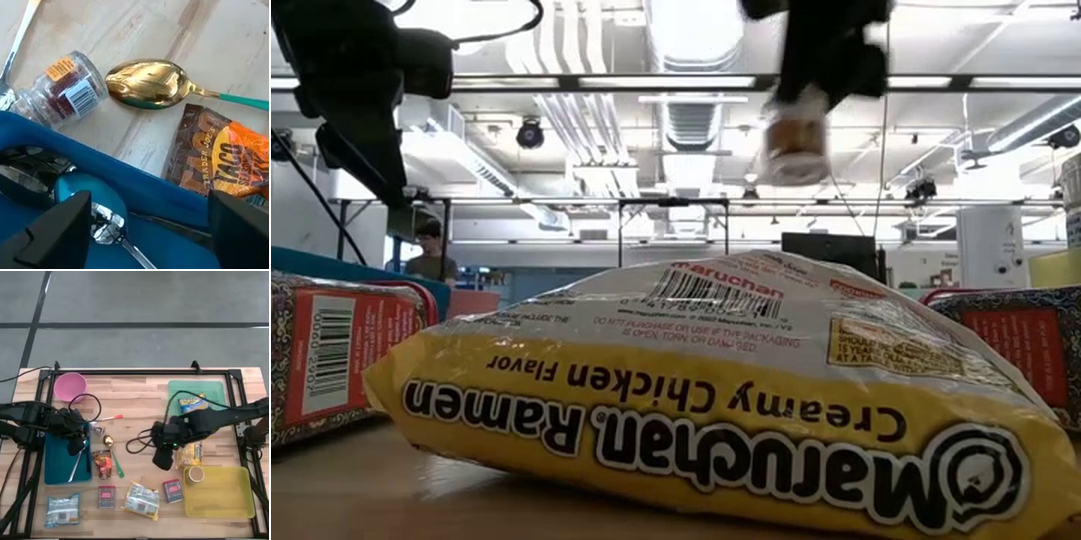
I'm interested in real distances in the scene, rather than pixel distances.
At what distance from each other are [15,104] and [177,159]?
0.413ft

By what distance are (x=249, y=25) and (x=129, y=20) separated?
110mm

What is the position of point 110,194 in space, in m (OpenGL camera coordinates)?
(-0.017, -0.041, -0.202)

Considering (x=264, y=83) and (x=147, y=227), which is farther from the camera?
(x=264, y=83)

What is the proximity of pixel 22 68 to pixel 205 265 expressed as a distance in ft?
0.697

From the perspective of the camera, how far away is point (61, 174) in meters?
0.192

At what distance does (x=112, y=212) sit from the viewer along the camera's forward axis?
19.7 cm

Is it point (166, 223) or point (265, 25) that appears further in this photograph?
point (265, 25)

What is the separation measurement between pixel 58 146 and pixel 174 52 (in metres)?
0.139

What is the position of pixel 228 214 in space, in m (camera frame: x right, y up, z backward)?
(0.028, -0.024, -0.089)

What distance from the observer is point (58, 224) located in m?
0.075

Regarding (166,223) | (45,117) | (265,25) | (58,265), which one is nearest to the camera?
(58,265)

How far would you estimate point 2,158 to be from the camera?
6.89 inches

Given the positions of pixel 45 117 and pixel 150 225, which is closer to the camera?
pixel 45 117

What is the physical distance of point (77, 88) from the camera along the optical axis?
19.7cm

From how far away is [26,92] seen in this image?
0.199 metres

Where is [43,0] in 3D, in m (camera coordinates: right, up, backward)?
(-0.074, 0.107, -0.244)

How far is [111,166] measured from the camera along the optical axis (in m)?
0.183

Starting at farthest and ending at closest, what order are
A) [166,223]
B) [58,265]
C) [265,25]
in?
[265,25]
[166,223]
[58,265]

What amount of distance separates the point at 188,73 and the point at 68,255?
21.2cm

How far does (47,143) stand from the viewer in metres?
0.173

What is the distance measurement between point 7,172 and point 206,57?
0.609ft

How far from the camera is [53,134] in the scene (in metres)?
0.161
